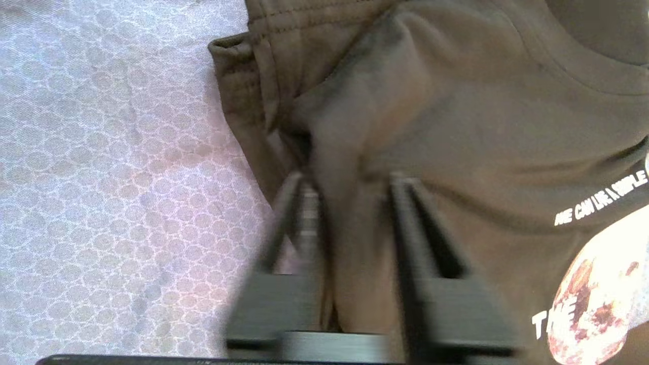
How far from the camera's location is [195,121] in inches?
5.38

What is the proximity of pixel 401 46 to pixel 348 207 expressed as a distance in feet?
0.212

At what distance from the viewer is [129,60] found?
0.434ft

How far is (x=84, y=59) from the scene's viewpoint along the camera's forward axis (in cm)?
12.7

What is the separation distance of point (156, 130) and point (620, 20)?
0.228 metres

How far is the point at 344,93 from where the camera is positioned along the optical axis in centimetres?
12.0

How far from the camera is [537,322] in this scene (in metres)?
0.188

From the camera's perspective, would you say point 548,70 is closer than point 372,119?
No

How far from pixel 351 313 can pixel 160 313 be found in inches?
3.11

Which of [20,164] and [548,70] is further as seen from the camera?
[548,70]

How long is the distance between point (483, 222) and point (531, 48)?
83 mm

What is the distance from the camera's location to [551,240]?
6.73 inches

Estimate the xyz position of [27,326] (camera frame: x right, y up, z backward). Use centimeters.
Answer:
(-11.4, -5.3, -12.7)

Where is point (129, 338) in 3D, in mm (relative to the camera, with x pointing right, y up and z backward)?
(-79, -61, -135)

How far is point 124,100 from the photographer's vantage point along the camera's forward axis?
13.4 cm

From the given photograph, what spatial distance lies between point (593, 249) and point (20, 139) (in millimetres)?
277

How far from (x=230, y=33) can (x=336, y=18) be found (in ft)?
0.152

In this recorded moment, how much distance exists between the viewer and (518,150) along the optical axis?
0.150 metres

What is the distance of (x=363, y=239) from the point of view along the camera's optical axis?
0.127 metres

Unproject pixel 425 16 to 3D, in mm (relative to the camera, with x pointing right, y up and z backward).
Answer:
(41, 70, -132)
